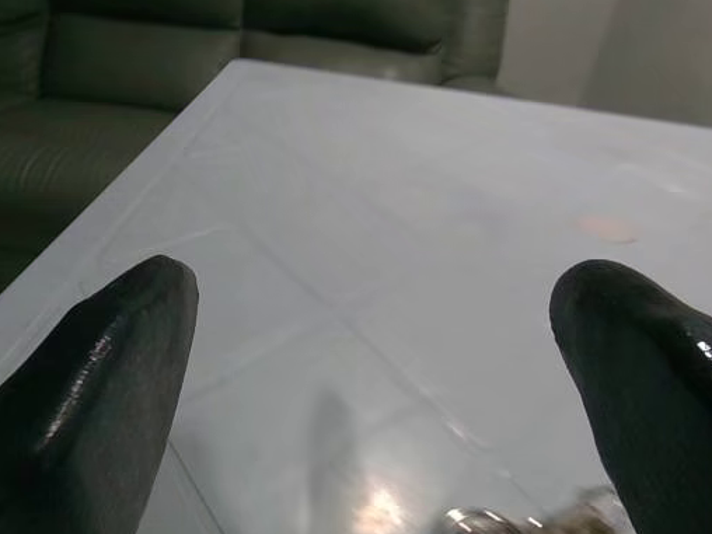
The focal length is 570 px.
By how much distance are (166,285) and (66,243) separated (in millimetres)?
283

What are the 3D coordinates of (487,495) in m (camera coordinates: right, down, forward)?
(0.050, 0.089, 0.227)

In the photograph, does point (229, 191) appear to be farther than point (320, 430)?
Yes

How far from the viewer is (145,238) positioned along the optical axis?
0.349m

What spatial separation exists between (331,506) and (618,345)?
156 mm

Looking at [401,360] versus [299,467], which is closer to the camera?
[299,467]

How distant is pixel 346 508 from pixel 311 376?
0.231ft

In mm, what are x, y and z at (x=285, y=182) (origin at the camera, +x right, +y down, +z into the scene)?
(-58, -68, 455)

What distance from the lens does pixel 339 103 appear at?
0.776 metres

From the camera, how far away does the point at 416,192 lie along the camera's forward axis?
479mm

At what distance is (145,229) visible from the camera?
1.179ft

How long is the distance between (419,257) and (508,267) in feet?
0.201

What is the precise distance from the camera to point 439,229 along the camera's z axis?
426 mm

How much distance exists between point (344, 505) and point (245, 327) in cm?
11.1

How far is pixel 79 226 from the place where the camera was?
1.147ft

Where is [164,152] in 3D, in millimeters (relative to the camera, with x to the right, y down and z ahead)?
(-162, -97, 471)

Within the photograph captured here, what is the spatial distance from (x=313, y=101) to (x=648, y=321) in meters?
0.719

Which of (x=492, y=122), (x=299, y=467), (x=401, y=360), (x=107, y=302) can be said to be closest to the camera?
(x=107, y=302)

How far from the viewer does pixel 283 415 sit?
24.6 centimetres

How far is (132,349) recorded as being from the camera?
0.071m

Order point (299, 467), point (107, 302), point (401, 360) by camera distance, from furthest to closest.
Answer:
point (401, 360) → point (299, 467) → point (107, 302)

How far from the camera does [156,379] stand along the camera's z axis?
0.080 m

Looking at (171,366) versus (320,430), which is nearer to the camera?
(171,366)
